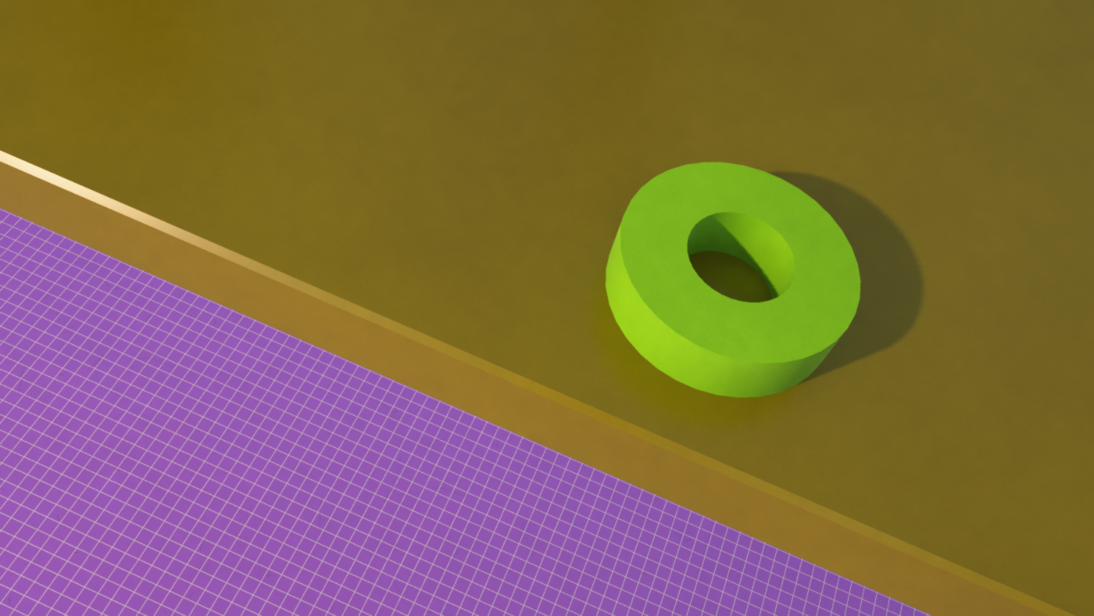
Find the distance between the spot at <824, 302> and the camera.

28.3 centimetres

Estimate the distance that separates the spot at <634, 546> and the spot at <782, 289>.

93.5 centimetres

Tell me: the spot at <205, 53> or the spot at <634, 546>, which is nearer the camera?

The spot at <205, 53>

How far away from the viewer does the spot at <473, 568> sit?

113.8 centimetres

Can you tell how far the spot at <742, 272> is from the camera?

30.9 centimetres

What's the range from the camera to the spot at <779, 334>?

27.4 centimetres

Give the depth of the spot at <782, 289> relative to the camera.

29.6 centimetres

